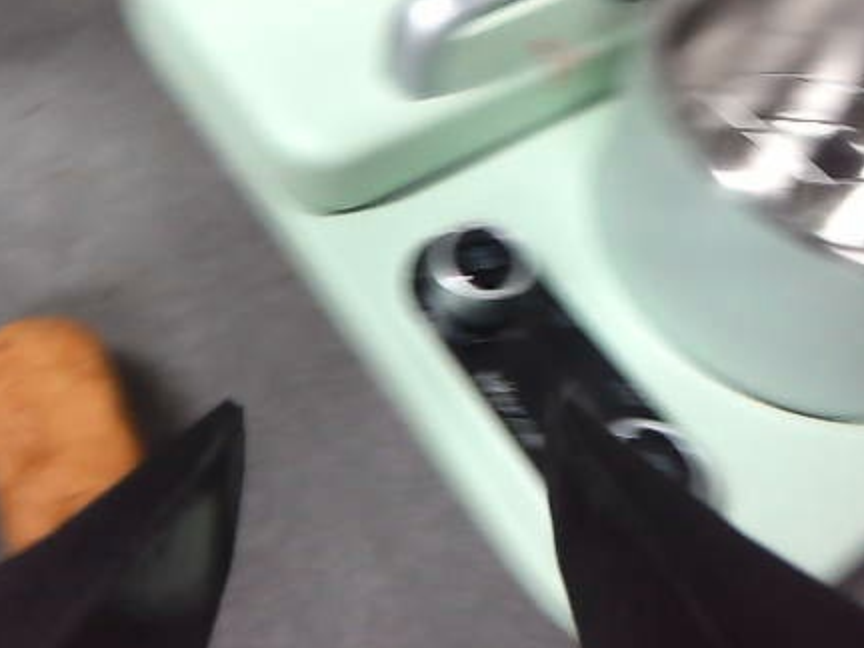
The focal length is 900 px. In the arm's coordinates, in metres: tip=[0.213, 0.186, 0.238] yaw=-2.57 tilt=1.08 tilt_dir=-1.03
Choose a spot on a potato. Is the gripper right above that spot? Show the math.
Potato: at (47, 419)
Going straight down, the gripper lands: below the image
Error right in the image ~ -0.101 m
Error up in the image ~ 0.082 m
Image right, in the arm's axes = (cos(yaw), sin(yaw)) = (cos(-2.57), sin(-2.57)) = (-0.841, -0.541)
Image up, in the arm's axes = (-sin(yaw), cos(yaw)) = (0.541, -0.841)
Move = error right * image right + error up * image up = -0.101 * (-0.841, -0.541) + 0.082 * (0.541, -0.841) = (0.129, -0.014) m
Target = tip + move = (0.213, 0.186) + (0.129, -0.014) = (0.342, 0.172) m
Distance to move = sqrt(0.129**2 + (-0.014)**2) = 0.130 m
Lined up (within 0.02 m)? 0.130 >= 0.02, so no
